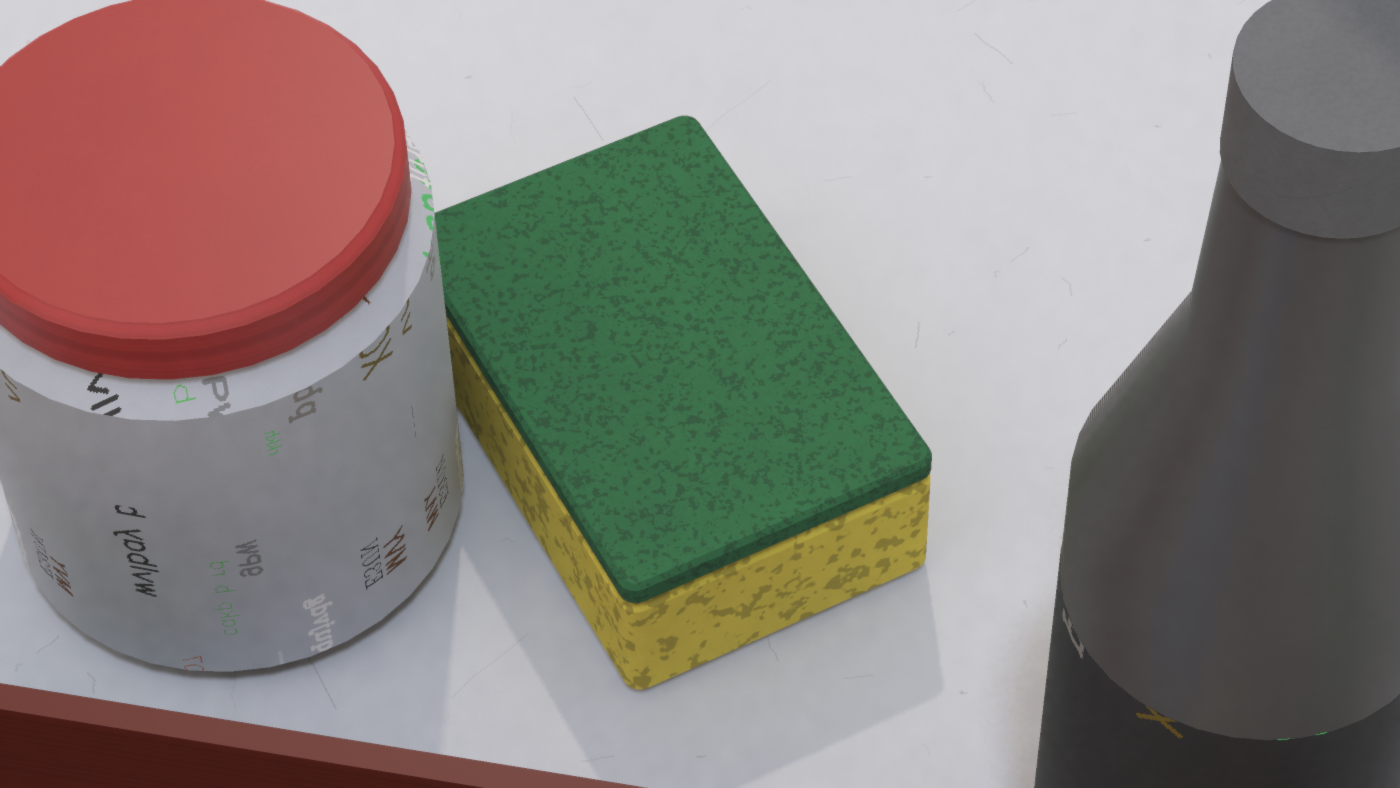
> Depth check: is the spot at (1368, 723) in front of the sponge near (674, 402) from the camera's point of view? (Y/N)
Y
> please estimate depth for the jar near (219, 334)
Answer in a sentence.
As far as I can tell, the jar near (219, 334) is 60.4 cm from the camera.
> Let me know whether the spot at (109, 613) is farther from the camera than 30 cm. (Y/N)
Y
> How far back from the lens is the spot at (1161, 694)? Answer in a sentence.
As far as I can tell, the spot at (1161, 694) is 53.5 cm from the camera.
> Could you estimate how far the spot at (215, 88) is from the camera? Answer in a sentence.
The camera sees the spot at (215, 88) at a depth of 63.5 cm.
